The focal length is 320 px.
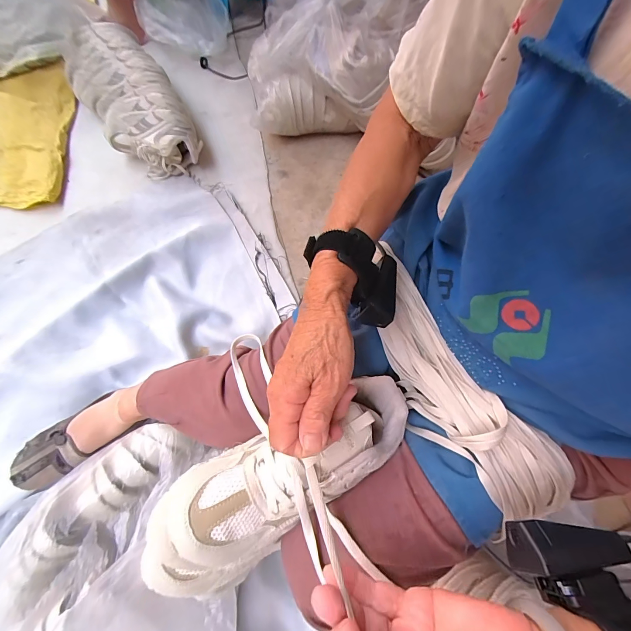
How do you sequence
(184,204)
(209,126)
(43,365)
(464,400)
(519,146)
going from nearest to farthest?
(519,146), (464,400), (43,365), (184,204), (209,126)

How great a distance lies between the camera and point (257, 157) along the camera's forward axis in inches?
37.00

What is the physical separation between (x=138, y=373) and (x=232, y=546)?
1.697 feet

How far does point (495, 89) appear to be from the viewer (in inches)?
8.64

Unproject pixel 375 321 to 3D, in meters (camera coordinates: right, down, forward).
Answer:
(0.056, 0.006, 0.301)

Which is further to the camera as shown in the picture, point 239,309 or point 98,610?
point 239,309

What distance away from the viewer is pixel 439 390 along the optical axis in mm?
320

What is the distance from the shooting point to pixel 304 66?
0.776 metres

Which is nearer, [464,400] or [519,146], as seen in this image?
[519,146]

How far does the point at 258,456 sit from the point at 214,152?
87.1cm

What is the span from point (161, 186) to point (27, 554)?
2.632 ft

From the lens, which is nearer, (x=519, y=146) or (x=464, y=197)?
(x=519, y=146)

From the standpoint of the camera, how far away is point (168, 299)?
0.719 meters

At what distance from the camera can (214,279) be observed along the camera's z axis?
76.5 centimetres

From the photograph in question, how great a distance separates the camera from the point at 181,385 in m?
0.409

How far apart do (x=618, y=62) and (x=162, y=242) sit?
846 millimetres

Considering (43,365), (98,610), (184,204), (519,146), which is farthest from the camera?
(184,204)

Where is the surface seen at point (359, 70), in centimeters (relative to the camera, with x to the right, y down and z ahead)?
(9.6, -53.2, 70.0)

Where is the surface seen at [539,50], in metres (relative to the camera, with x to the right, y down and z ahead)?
(0.116, -0.137, 0.167)

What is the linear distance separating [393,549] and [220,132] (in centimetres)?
107.4

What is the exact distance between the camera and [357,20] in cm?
73.9

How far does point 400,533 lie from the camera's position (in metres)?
0.271

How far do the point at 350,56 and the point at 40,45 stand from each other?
31.77 inches
